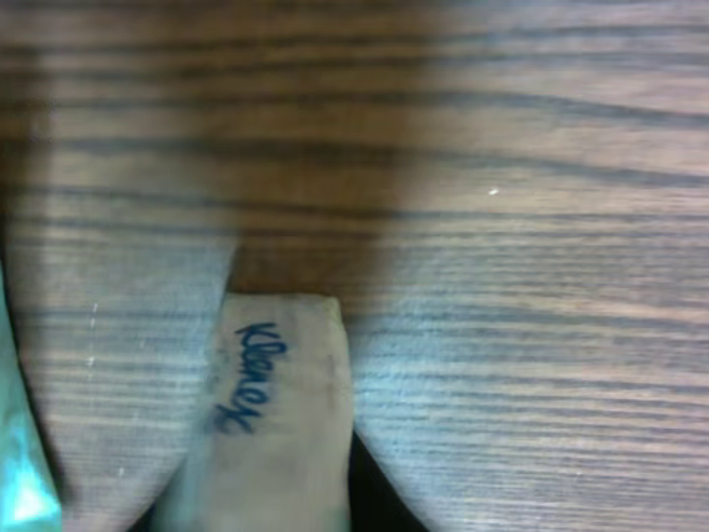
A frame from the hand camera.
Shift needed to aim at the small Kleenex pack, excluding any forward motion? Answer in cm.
0.2 cm to the left, 2.4 cm up

